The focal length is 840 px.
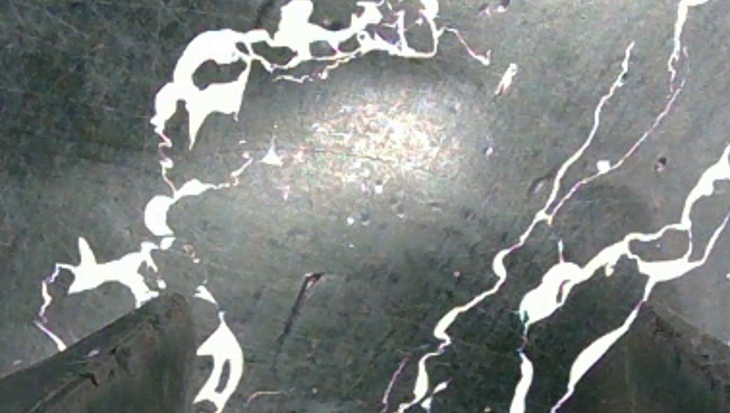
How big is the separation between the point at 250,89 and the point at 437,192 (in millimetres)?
51

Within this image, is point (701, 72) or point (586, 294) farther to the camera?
point (586, 294)

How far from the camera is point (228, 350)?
21.1cm

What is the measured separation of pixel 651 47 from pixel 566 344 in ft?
0.28

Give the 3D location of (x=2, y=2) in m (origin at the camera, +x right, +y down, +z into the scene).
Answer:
(-0.069, -0.039, 0.164)

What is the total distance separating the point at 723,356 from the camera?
0.11m

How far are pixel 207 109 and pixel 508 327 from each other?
0.10 meters

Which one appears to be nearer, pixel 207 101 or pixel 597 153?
pixel 207 101

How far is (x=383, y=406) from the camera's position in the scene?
0.752ft

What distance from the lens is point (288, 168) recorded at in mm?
192

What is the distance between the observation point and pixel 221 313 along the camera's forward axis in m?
0.21

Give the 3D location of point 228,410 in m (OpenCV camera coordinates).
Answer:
(-0.035, 0.053, 0.220)

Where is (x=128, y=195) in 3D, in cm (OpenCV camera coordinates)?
(-5.2, -0.2, 18.7)

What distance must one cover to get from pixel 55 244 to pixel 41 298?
0.01 m

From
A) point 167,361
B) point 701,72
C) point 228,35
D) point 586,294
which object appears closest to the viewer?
point 167,361

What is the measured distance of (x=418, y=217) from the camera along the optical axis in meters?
0.20

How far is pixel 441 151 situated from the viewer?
0.20 m

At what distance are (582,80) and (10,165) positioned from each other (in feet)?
0.42

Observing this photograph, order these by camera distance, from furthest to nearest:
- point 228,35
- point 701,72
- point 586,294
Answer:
point 586,294 > point 701,72 > point 228,35

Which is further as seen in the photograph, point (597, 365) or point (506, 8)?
point (597, 365)

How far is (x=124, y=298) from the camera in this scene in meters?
0.20

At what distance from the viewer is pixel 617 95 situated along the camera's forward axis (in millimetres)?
199
